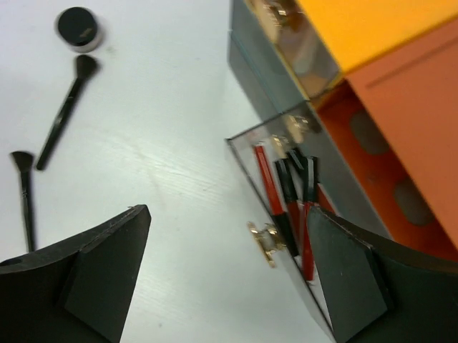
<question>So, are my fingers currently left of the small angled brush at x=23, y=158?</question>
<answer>no</answer>
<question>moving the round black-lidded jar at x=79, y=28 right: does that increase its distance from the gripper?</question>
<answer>no</answer>
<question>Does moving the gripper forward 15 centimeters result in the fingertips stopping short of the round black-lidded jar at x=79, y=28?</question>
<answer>yes</answer>
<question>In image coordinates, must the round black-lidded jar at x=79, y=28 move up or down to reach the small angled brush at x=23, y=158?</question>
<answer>down</answer>
